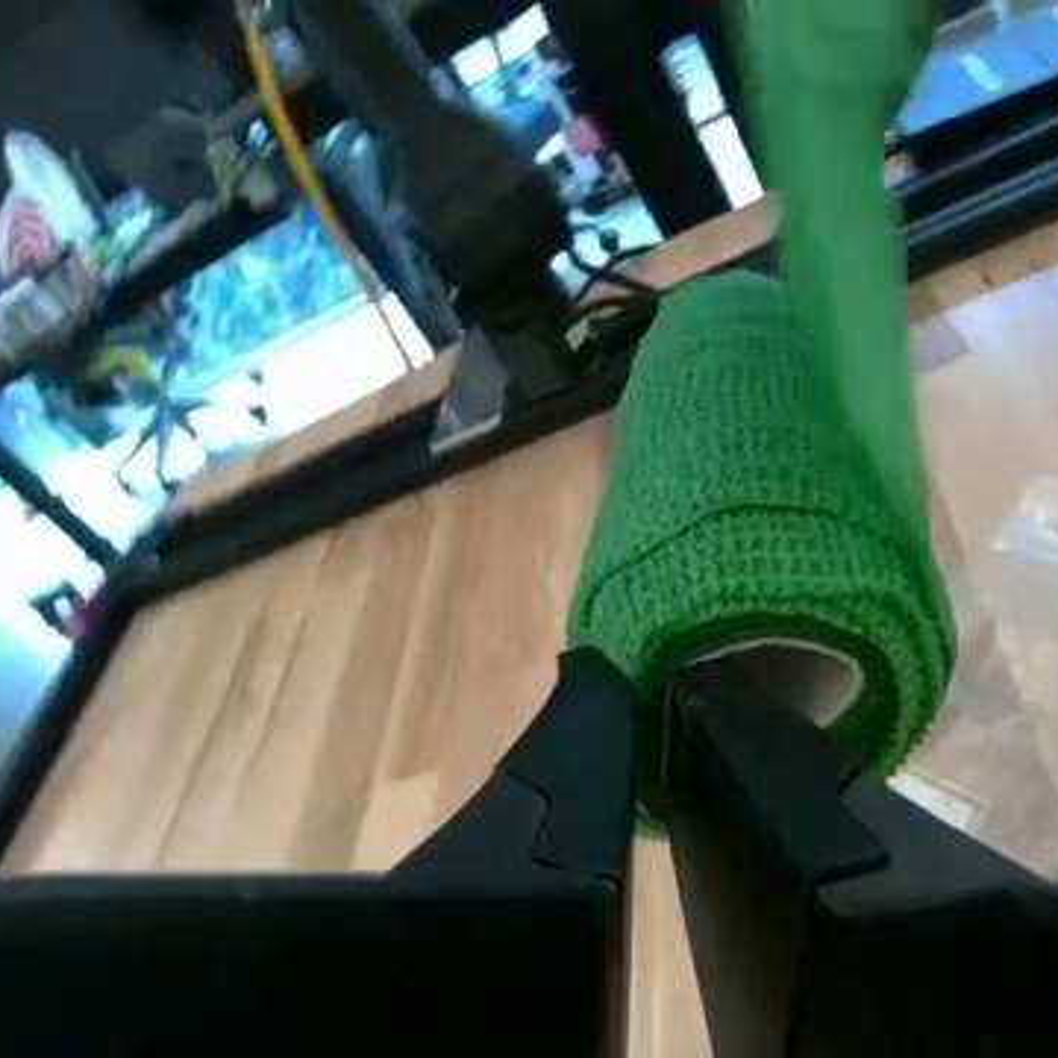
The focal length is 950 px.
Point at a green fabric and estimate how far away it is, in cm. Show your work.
Pixel: (750, 539)
Opposite edges: (572, 622), (879, 488)
Size in the image = √((879 − 572)² + (622 − 488)²) = 335 px
Real size ≈ 3.8 cm
Depth = focal length × real size ÷ size in the image = 950 × 3.8 ÷ 335 = 10.8 cm
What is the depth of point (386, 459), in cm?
63.0
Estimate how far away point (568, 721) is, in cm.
8.5
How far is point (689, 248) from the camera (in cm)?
63.1
